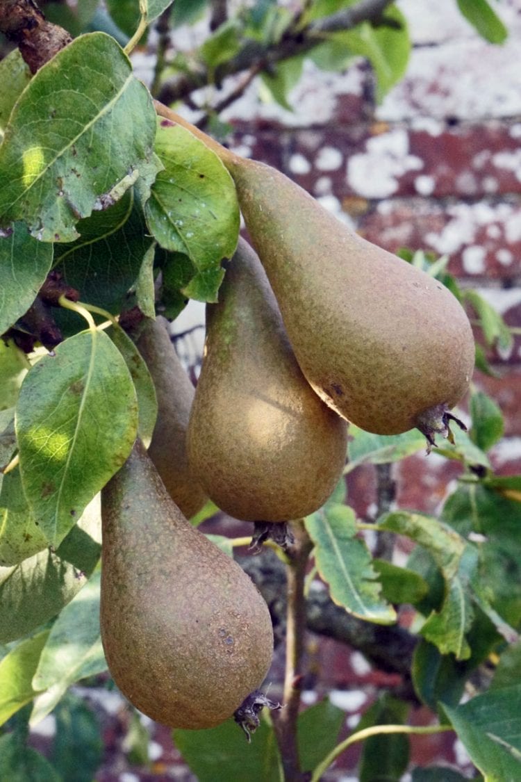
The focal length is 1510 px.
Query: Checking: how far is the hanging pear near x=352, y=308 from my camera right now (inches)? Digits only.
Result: 20.7
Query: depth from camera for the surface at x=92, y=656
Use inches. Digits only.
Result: 26.8
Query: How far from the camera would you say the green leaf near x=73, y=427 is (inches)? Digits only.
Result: 20.6
